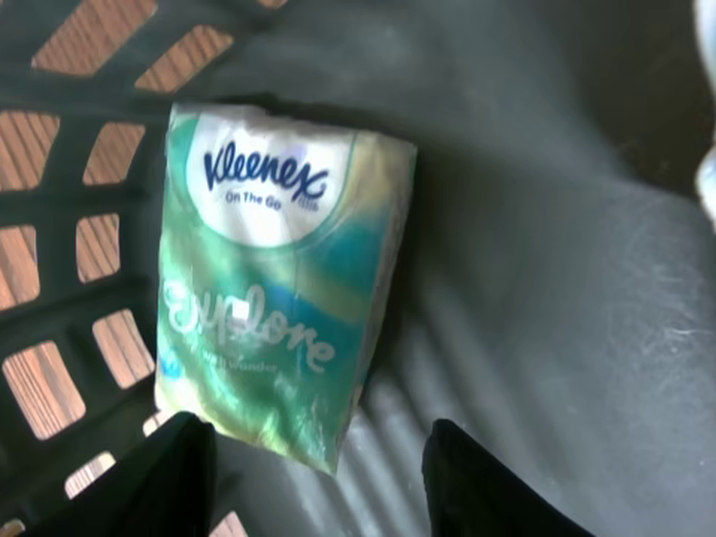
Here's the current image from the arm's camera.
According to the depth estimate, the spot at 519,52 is 4.0 inches from the camera.
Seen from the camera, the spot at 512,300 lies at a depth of 4.5 inches.
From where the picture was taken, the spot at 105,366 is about 4.6 inches away.
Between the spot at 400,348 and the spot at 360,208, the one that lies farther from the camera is the spot at 400,348.
